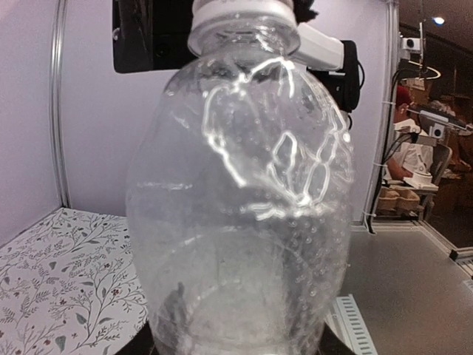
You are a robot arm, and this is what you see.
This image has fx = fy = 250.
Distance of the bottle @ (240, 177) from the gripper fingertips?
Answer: Approximately 62 millimetres
